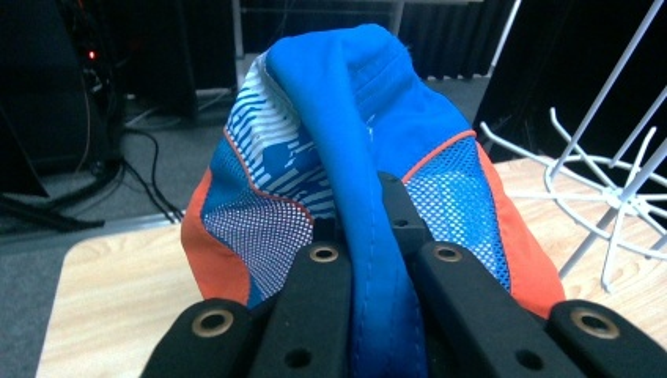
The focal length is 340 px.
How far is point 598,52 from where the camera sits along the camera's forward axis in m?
1.22

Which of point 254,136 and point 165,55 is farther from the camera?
point 165,55

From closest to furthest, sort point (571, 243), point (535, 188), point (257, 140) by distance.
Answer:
1. point (257, 140)
2. point (571, 243)
3. point (535, 188)

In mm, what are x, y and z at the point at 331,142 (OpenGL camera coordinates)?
(-1, 12, -91)

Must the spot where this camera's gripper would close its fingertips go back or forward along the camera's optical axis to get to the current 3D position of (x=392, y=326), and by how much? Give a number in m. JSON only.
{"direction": "back", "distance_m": 0.040}

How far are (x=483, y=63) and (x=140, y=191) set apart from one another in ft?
8.06

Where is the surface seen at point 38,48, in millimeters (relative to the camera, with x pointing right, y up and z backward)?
(-857, 410, -985)

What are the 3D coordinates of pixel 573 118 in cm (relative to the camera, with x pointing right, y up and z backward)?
(95.4, 28.0, -134.8)

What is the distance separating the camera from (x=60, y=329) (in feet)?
1.05

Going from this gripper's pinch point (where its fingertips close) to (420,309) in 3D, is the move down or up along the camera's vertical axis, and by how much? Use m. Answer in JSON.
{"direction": "down", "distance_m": 0.019}

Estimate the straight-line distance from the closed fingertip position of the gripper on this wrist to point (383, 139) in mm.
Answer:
40

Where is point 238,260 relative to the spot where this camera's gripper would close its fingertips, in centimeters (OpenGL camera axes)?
(-4.5, -1.9, -1.2)

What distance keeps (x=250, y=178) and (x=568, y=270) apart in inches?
11.03

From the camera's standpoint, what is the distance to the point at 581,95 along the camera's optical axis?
130.7cm

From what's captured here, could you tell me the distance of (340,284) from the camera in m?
0.07

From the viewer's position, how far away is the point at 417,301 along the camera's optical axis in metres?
0.08

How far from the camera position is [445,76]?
8.348ft

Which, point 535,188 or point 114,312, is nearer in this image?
point 114,312

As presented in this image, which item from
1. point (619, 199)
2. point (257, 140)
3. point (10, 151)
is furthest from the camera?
point (10, 151)

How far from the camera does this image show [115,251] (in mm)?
397

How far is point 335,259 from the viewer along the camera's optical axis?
0.242 ft

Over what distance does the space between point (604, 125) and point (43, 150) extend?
1.98m

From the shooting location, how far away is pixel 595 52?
4.013ft

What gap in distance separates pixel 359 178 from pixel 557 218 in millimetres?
556

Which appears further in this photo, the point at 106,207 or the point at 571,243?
the point at 106,207

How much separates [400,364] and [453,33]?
103.12 inches

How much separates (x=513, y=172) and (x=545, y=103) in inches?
39.58
